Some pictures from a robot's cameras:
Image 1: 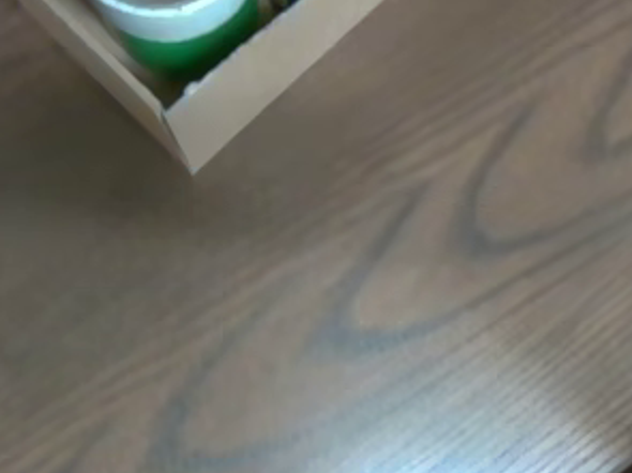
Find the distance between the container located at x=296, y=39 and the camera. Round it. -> I'd estimate 0.35 meters.
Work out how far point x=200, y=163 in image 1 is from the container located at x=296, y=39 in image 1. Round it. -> About 0.09 meters apart.
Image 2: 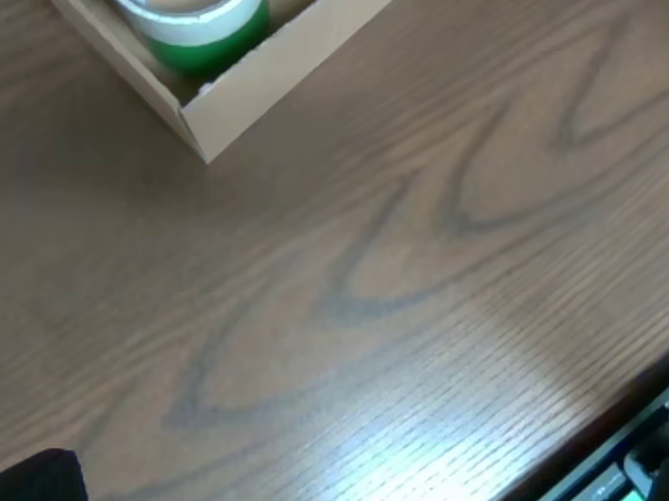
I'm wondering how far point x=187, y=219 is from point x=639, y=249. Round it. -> Straight line: 0.30 meters.
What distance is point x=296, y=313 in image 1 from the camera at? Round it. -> Roughly 0.39 meters from the viewpoint.
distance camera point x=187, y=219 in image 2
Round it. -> Roughly 0.39 meters from the viewpoint.
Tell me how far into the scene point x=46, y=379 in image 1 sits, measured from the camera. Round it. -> The depth is 0.38 meters.
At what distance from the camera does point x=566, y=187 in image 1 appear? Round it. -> 0.40 meters or so.
